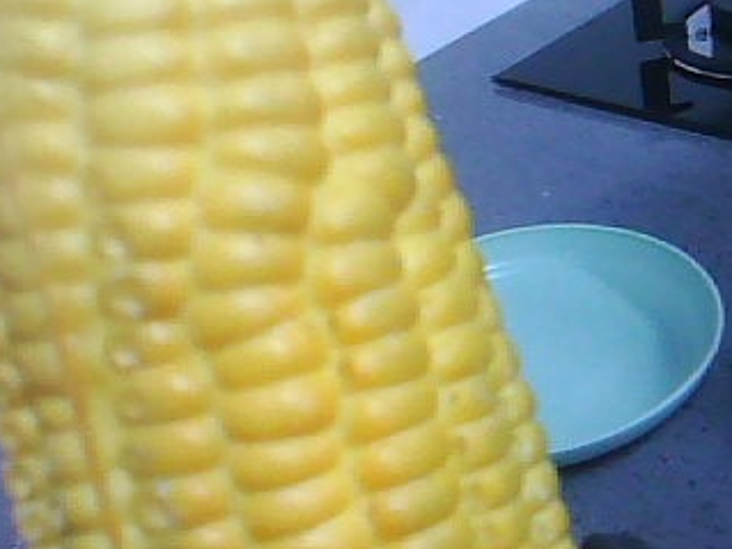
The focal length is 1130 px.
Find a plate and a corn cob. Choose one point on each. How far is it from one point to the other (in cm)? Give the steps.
Plate: at (613, 318), depth ≈ 61.2 cm
Corn cob: at (283, 478), depth ≈ 8.2 cm
Difference in the image plane ≈ 15.0 cm
Depth difference = 61.2 - 8.2 = 53.0 cm
Distance = √(difference in the image plane² + depth difference²) = √(15.0² + 53.0²) = 55.1 cm
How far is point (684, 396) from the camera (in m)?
0.53
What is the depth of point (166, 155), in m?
0.08
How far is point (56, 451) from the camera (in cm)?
8.6
